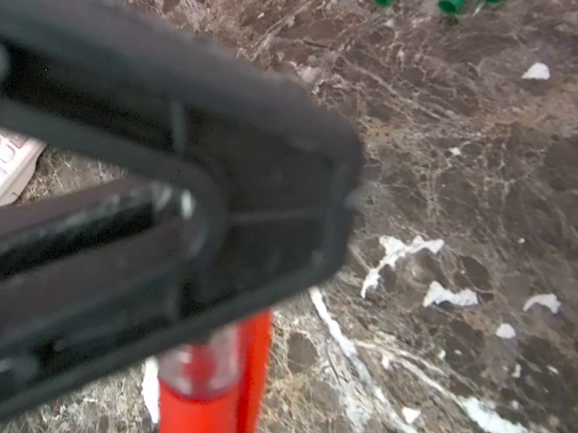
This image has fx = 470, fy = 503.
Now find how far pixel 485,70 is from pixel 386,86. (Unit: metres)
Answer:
0.047 m
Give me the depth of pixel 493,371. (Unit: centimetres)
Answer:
22.5 cm
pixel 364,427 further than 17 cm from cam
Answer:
yes
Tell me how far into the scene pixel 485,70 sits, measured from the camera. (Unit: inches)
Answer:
10.1 in
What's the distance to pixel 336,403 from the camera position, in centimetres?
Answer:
23.6 cm
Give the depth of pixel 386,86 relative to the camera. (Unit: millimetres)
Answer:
268 mm
